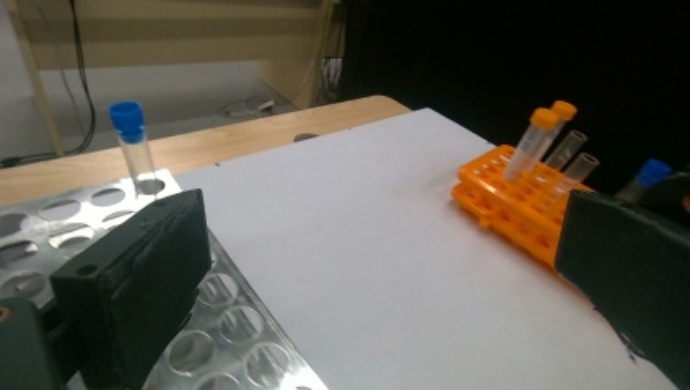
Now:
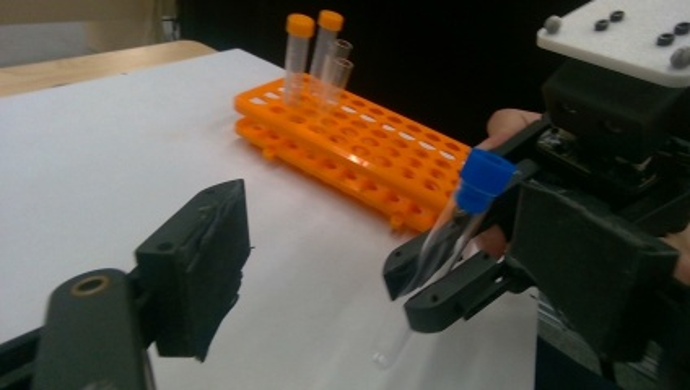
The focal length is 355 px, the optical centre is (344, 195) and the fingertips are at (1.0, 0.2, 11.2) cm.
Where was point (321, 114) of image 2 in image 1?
[544, 196]
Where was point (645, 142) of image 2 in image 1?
out of view
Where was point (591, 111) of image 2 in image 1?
out of view
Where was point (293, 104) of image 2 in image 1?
[514, 181]
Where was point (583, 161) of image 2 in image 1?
out of view
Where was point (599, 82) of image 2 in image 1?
out of view
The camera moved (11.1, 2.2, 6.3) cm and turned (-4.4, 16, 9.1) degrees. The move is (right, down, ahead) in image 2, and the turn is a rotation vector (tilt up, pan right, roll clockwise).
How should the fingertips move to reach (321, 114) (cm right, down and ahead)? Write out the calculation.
Match in image 1: (544, 196)
Lens distortion: small
Corrected for the turn = (544, 196) rotated by (4.4, -16, -9.1) degrees = (425, 149)
Disparity in x = 425 - 321 = 104 px
Pixels from centre = 425 - 344 = 81 px
Depth = (focal length × move right - pixels from centre × move ahead) / disparity = (355 × 11.1 - 81 × 6.3) / 104 = (3940.5 - 510.3) / 104 = 3430.2 / 104 = 33.0 cm
Right of the camera = (x - centre x) × depth / focal length = (321 - 344) × 33.0 / 355 = -2.1 cm
Down from the camera = (y - centre y) × depth / focal length = (114 - 195) × 33.0 / 355 = -7.5 cm
From the fingertips = (right, down, depth) - fingertips = (-2.1, -7.5, 33.0) - (1.0, 0.2, 11.2) = (-3.1, -7.7, 21.8) cm
Is that point where the fingertips would close? no
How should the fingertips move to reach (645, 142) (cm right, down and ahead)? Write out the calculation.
Match in image 1: out of view, so can't triangulate
Depth ≈ 12.5 cm
Right of the camera = (x - centre x) × depth / focal length = (645 - 344) × 12.5 / 355 = 10.6 cm
Down from the camera = (y - centre y) × depth / focal length = (142 - 195) × 12.5 / 355 = -1.9 cm
From the fingertips = (right, down, depth) - fingertips = (10.6, -1.9, 12.5) - (1.0, 0.2, 11.2) = (9.6, -2.1, 1.3) cm
Is that point where the fingertips would close? no
